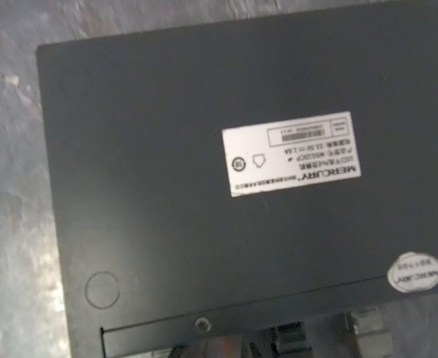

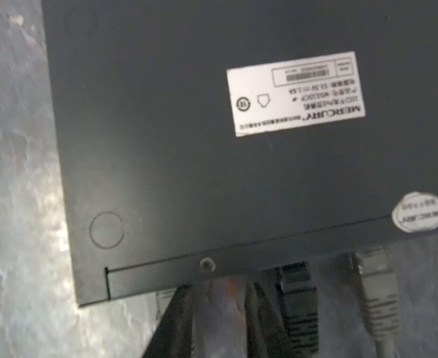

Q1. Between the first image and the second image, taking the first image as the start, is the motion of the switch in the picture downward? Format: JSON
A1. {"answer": "no"}

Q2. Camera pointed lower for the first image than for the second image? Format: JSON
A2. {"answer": "no"}

